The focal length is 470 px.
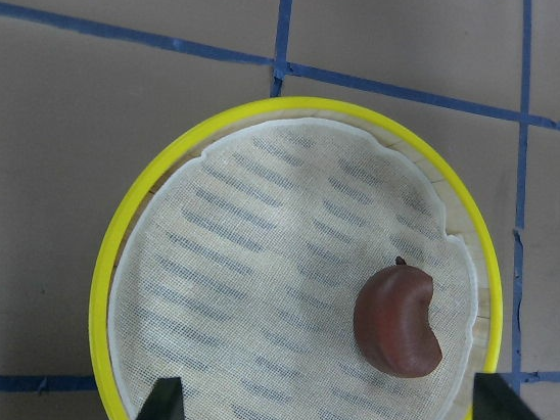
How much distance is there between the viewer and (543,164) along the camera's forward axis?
443 millimetres

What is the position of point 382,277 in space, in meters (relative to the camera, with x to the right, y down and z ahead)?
(0.059, 0.039, 0.272)

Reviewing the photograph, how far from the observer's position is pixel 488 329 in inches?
10.66

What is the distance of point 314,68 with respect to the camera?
0.379 m

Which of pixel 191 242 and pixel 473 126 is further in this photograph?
pixel 473 126

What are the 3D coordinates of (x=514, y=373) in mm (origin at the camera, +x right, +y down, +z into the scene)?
(209, 146, 415)

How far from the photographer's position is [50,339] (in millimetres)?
308

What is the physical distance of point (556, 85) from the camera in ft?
1.493

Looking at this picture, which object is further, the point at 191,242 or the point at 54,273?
the point at 54,273

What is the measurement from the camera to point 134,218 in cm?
22.0

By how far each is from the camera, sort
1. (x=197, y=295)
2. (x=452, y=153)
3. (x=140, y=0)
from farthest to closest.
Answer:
(x=452, y=153) → (x=140, y=0) → (x=197, y=295)

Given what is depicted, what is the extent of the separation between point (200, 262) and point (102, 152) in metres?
0.127

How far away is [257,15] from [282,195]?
0.566 ft

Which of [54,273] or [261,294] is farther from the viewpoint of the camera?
[54,273]

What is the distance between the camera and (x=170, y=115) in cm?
34.2

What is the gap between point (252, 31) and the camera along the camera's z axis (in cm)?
36.6

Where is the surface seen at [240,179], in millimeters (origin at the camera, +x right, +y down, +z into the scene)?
(-22, -17, 263)

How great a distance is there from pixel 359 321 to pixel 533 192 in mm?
264

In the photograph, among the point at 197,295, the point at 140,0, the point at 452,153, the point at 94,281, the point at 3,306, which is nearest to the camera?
the point at 94,281

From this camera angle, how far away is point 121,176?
32.9 centimetres

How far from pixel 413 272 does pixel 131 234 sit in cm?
15.6

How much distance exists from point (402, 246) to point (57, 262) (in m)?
0.223

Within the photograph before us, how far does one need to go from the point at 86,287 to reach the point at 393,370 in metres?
0.204
